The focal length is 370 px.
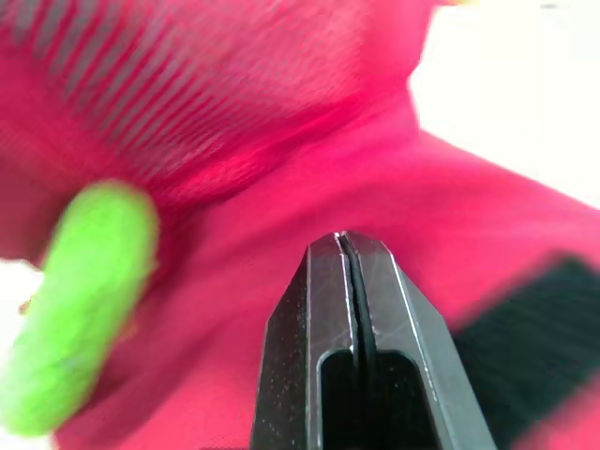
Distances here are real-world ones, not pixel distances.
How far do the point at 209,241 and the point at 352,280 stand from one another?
8.6 centimetres

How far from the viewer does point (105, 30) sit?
98 millimetres

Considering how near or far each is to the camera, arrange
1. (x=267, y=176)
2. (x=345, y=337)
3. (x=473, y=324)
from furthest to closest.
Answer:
(x=267, y=176), (x=473, y=324), (x=345, y=337)

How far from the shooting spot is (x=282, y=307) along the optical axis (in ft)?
0.231

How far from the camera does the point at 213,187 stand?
14.9cm

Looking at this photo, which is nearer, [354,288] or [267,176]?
[354,288]

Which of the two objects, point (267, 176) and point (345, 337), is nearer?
point (345, 337)

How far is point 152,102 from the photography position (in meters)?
0.117

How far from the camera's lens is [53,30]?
0.308ft

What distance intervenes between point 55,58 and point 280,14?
0.218 feet

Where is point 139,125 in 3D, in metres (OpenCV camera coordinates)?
(-0.054, -0.033, 0.121)

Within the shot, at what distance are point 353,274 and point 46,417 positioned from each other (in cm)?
10.9

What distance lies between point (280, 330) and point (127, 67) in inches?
3.57

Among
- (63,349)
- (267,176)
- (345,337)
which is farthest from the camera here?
(267,176)

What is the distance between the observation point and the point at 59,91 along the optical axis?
4.07 inches

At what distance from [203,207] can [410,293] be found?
106 mm

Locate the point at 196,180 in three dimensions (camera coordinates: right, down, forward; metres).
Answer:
(-0.041, -0.017, 0.144)

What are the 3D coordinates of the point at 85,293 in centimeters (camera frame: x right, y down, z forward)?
(-6.5, 2.1, 10.9)

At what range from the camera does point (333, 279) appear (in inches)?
2.71

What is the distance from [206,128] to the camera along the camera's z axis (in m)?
0.130

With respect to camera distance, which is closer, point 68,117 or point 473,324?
point 473,324

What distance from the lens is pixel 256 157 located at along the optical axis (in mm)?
146
